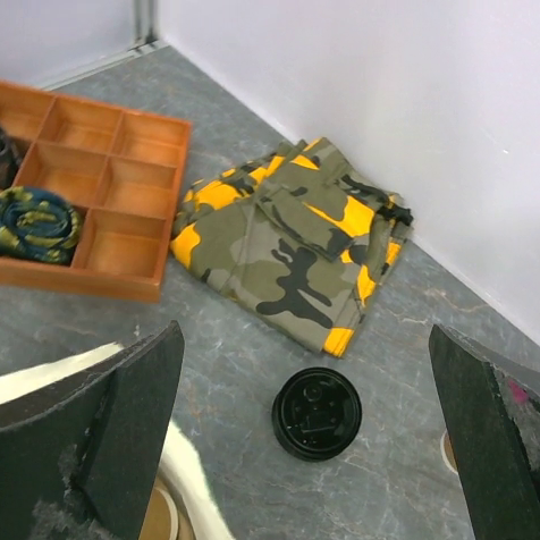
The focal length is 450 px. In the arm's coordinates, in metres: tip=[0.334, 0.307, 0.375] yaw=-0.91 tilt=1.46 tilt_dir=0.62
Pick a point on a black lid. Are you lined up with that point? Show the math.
Black lid: pixel (317, 407)
Where the gripper would land if lowered vertically: (201, 487)
Offset right in the image ≈ 0.108 m
Offset up in the image ≈ 0.076 m
Image right, in the arm's axes = (cos(yaw), sin(yaw)) = (cos(-0.91), sin(-0.91)) = (0.614, -0.790)
Image up, in the arm's axes = (-sin(yaw), cos(yaw)) = (0.790, 0.614)
Move = offset right · image right + offset up · image up = 0.108 · (0.614, -0.790) + 0.076 · (0.790, 0.614) = (0.126, -0.039) m
Target = tip + move = (0.334, 0.307) + (0.126, -0.039) = (0.460, 0.268) m
Distance to move = √(0.126² + (-0.039)²) = 0.132 m
Lined up (within 0.02 m)? 0.132 ≥ 0.02, so no
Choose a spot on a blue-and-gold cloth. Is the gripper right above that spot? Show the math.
Blue-and-gold cloth: pixel (36, 226)
Where the gripper would land if lowered vertically: (201, 487)
Offset right in the image ≈ -0.207 m
Offset up in the image ≈ 0.237 m
Image right, in the arm's axes = (cos(yaw), sin(yaw)) = (cos(-0.91), sin(-0.91)) = (0.614, -0.790)
Image up, in the arm's axes = (-sin(yaw), cos(yaw)) = (0.790, 0.614)
Move = offset right · image right + offset up · image up = -0.207 · (0.614, -0.790) + 0.237 · (0.790, 0.614) = (0.060, 0.309) m
Target = tip + move = (0.334, 0.307) + (0.060, 0.309) = (0.394, 0.616) m
Distance to move = √(0.060² + 0.309²) = 0.315 m
Lined up (within 0.02 m)? 0.315 ≥ 0.02, so no
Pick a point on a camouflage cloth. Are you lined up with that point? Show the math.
Camouflage cloth: pixel (288, 235)
Where the gripper would land if lowered vertically: (201, 487)
Offset right in the image ≈ 0.071 m
Offset up in the image ≈ 0.294 m
Image right, in the arm's axes = (cos(yaw), sin(yaw)) = (cos(-0.91), sin(-0.91)) = (0.614, -0.790)
Image up, in the arm's axes = (-sin(yaw), cos(yaw)) = (0.790, 0.614)
Move = offset right · image right + offset up · image up = 0.071 · (0.614, -0.790) + 0.294 · (0.790, 0.614) = (0.276, 0.124) m
Target = tip + move = (0.334, 0.307) + (0.276, 0.124) = (0.610, 0.431) m
Distance to move = √(0.276² + 0.124²) = 0.303 m
Lined up (within 0.02 m)? 0.303 ≥ 0.02, so no
